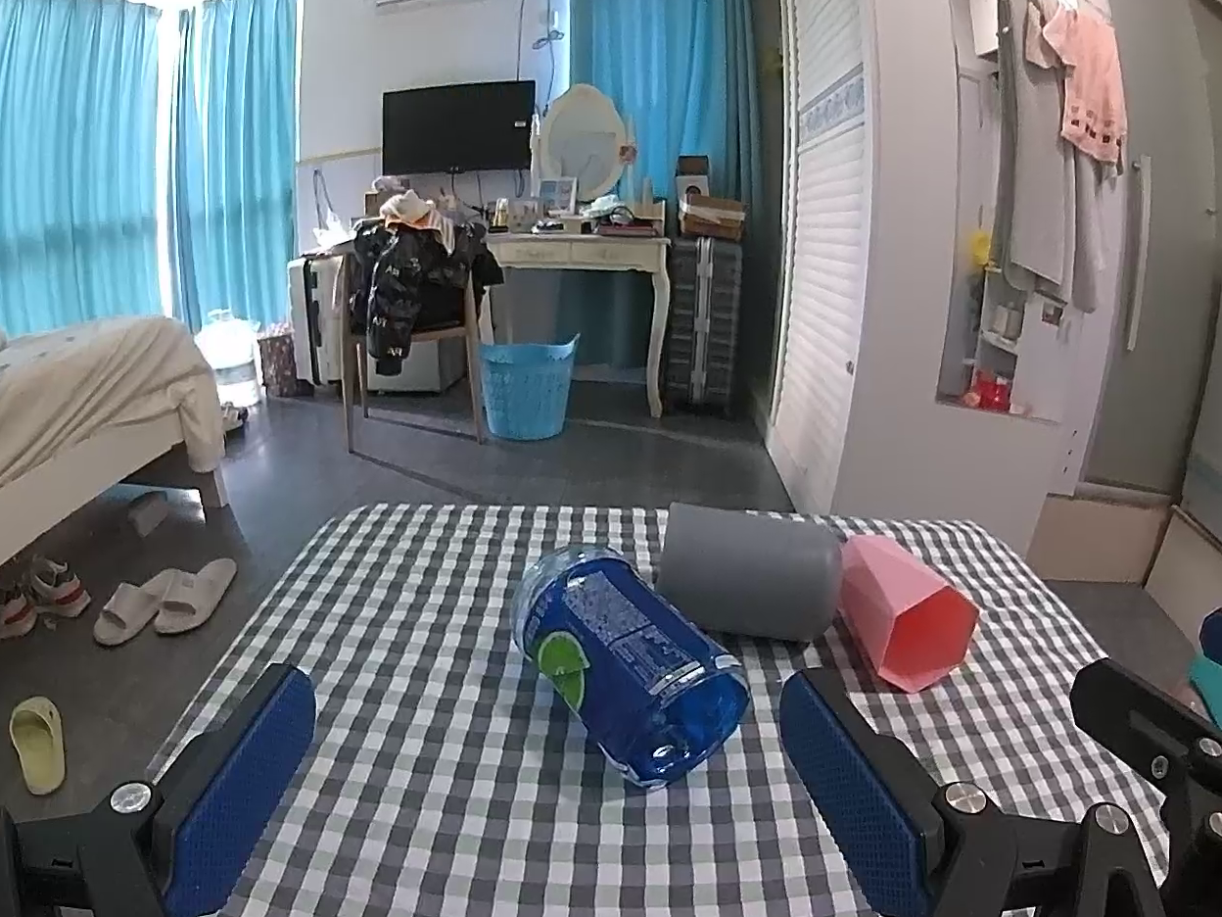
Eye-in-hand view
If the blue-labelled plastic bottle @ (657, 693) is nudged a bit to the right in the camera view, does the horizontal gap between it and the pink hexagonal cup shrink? yes
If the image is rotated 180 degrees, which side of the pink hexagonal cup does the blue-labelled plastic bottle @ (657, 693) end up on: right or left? right
